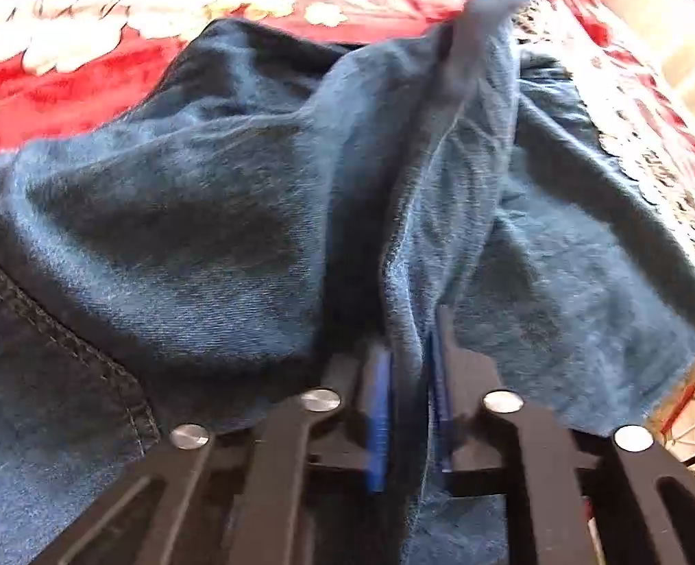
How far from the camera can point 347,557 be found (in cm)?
9.8

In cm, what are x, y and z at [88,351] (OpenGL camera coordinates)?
(-6.6, -2.0, -9.2)

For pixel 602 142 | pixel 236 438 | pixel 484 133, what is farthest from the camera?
pixel 602 142

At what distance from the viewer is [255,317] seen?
0.340 feet

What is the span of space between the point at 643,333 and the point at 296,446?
0.18 meters

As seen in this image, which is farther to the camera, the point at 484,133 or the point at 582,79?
the point at 582,79

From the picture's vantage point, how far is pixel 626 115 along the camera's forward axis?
9.36 inches

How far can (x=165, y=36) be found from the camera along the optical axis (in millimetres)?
155

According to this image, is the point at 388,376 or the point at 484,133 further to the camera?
the point at 484,133

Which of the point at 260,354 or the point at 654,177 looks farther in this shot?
the point at 654,177

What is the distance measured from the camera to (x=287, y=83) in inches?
5.56

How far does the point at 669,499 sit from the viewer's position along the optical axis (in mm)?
49

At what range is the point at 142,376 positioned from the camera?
0.10 meters

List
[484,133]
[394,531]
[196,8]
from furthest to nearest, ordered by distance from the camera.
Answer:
[196,8] > [484,133] > [394,531]

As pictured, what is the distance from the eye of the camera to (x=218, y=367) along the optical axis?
100mm

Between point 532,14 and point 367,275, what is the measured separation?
0.899 ft

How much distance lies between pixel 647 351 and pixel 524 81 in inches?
6.34

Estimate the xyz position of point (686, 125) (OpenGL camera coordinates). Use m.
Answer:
(0.340, 0.148, -0.302)

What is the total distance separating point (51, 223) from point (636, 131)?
12.90 inches

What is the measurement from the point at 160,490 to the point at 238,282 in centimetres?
5.5

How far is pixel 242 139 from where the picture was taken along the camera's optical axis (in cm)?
10.2

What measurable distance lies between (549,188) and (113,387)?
0.19 meters

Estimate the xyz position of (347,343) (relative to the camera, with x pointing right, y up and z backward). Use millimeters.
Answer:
(0, -17, -115)
